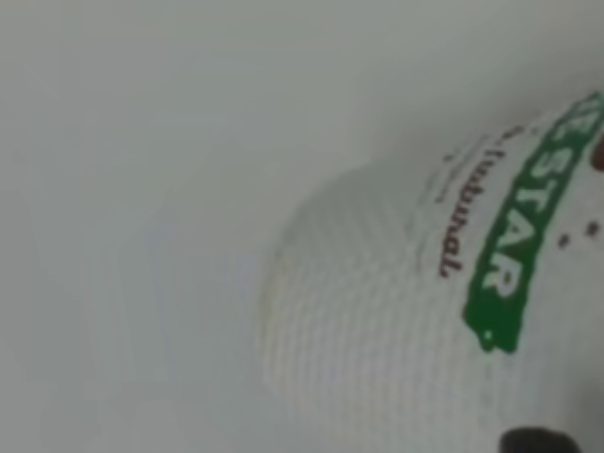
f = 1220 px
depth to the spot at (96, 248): 0.317 m
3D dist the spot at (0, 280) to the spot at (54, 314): 0.024 m
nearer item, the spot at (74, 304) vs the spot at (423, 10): The spot at (423, 10)
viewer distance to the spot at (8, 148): 0.334 m
